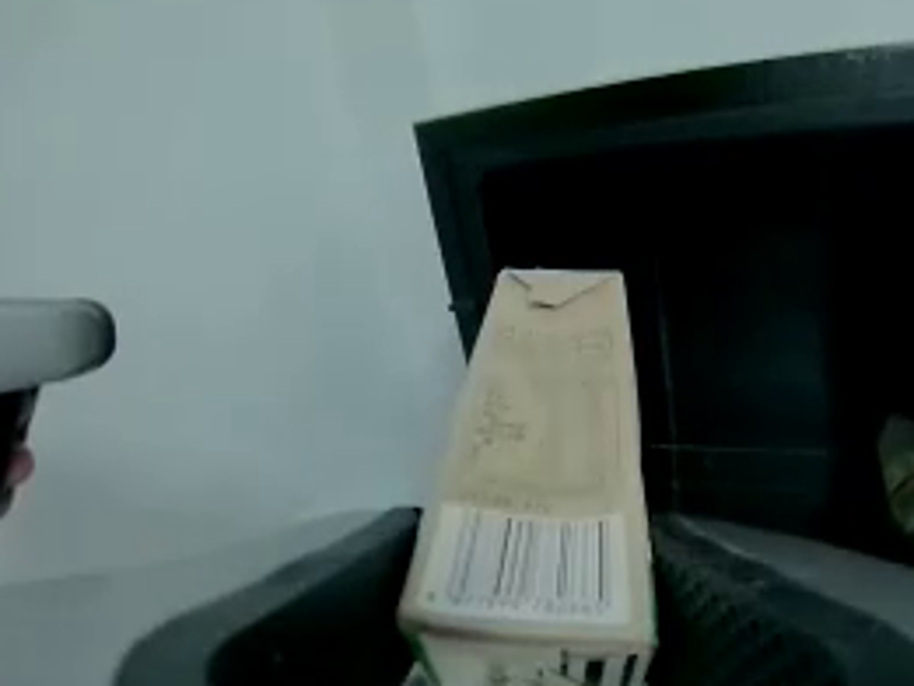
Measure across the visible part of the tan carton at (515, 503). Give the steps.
Physical span ~ 4.0 cm
Edge pixels: (428, 506), (645, 499)
Apparent span = sqrt((645 - 428)**2 + (506 - 499)**2) = 217 px
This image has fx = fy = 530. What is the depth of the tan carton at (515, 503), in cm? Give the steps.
Distance from the camera = focal length * physical span / apparent span = 530 * 4.0 / 217 = 9.8 cm
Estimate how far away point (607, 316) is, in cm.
12.8
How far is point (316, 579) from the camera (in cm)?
6.8
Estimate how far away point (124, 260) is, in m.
0.425
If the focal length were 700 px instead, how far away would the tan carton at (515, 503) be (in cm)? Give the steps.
Distance from the camera = focal length * physical span / apparent span = 700 * 4.0 / 217 = 12.9 cm
